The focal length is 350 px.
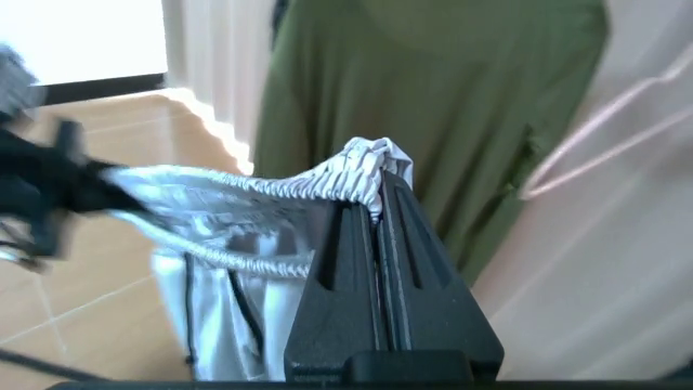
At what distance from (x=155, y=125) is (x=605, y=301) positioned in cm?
151.4

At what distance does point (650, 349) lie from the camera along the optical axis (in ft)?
1.877

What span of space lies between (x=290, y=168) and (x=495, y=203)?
291 millimetres

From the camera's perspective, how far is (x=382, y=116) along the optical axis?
0.442 m

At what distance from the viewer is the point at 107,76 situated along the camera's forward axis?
59.49 inches

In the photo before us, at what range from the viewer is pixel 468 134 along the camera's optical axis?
460mm

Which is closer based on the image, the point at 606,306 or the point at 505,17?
the point at 505,17

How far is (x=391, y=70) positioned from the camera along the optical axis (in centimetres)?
41.3

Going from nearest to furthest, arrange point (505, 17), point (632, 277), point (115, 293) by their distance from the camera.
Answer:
point (505, 17)
point (632, 277)
point (115, 293)

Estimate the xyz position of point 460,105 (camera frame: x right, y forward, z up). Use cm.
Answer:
(14.3, 44.0, 11.2)

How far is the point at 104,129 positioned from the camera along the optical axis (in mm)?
1355

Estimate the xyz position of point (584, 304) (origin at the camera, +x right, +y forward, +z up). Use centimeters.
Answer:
(41.7, 61.6, -19.1)

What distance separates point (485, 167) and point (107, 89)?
1671 millimetres

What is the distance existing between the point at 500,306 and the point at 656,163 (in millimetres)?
392

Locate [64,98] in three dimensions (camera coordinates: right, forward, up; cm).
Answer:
(-120.5, 151.0, 41.9)

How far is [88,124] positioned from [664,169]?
5.612 ft

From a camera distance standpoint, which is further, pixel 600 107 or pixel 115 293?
pixel 115 293

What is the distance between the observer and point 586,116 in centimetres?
49.7

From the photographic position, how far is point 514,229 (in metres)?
0.642

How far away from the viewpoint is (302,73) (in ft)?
1.308

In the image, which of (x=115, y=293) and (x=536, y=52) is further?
(x=115, y=293)

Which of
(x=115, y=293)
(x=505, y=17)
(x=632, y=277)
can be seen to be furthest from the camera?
(x=115, y=293)

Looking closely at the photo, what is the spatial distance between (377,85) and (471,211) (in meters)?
0.230
